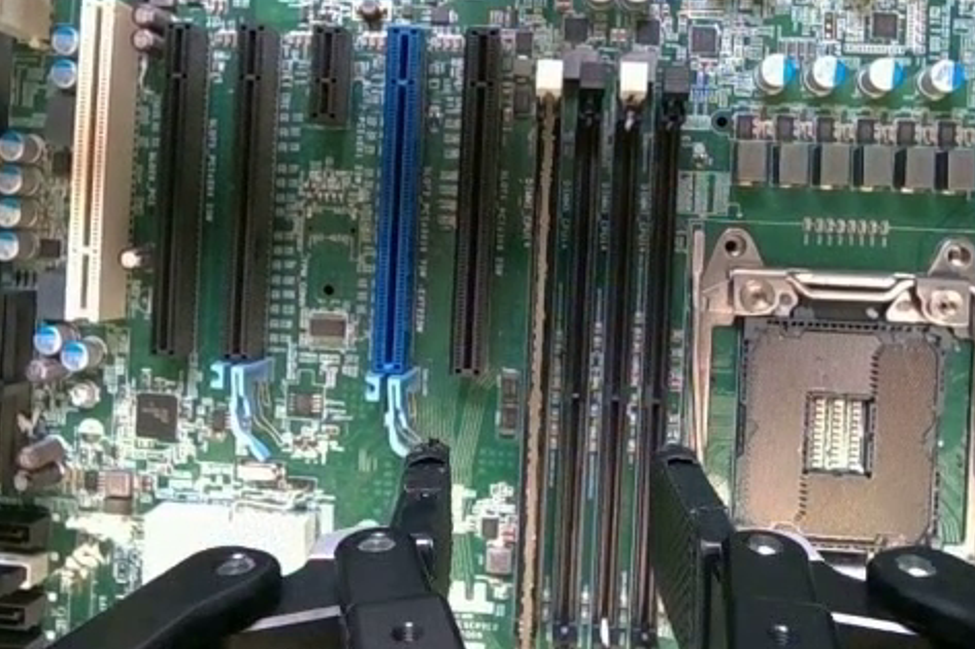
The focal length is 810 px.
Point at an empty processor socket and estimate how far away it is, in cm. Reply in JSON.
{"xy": [842, 411], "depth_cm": 20.6}
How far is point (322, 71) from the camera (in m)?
0.213
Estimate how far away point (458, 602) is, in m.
0.217
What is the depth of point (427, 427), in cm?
21.8
